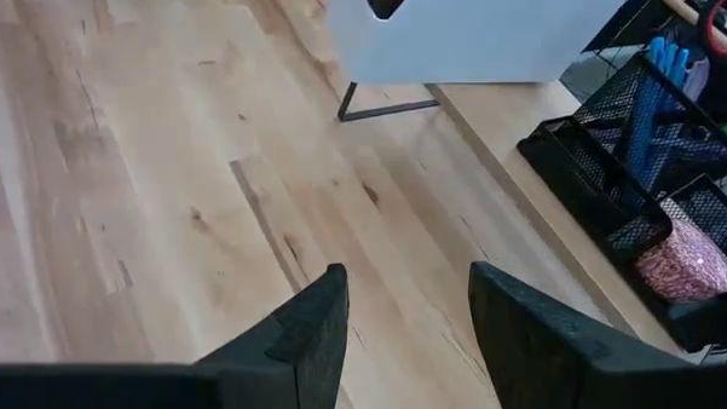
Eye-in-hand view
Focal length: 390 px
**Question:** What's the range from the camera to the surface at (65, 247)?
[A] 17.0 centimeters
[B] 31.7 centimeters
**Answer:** B

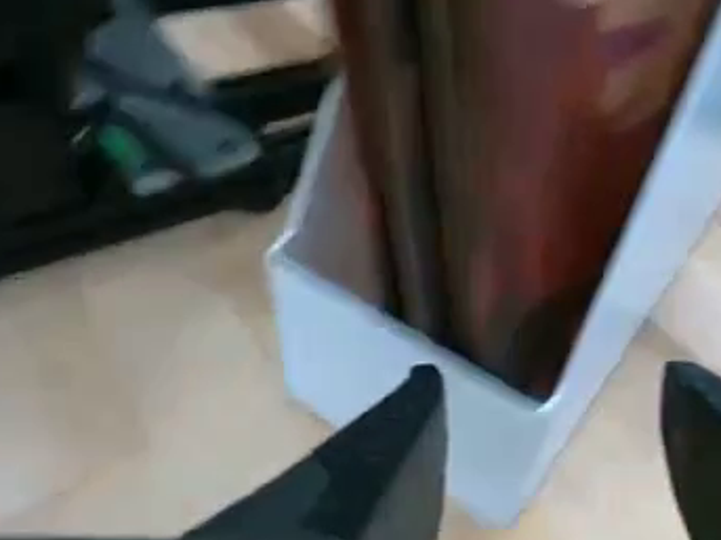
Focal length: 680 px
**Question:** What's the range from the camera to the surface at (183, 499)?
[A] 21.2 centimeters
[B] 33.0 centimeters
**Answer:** A

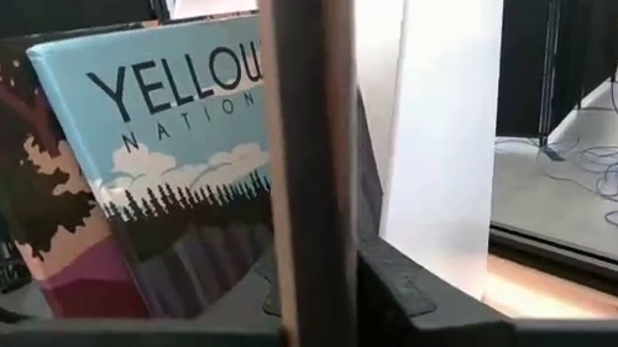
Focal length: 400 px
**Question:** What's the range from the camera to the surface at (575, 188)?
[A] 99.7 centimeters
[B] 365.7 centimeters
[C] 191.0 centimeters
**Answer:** C

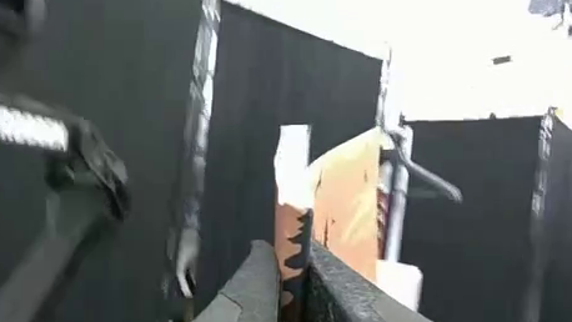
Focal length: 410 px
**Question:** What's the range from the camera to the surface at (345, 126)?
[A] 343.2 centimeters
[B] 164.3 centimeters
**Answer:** B

